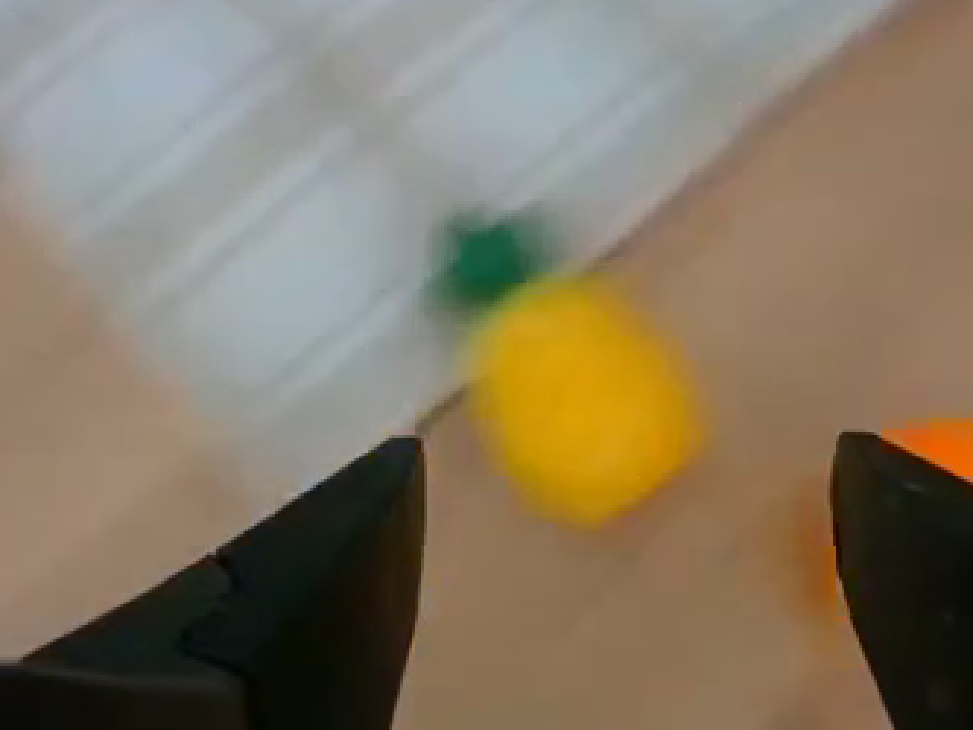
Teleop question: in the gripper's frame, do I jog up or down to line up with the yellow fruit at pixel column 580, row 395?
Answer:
Down.
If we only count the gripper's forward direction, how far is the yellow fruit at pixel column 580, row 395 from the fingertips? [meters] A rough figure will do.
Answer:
Approximately 0.08 m.
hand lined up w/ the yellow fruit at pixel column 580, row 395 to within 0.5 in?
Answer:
Nope.
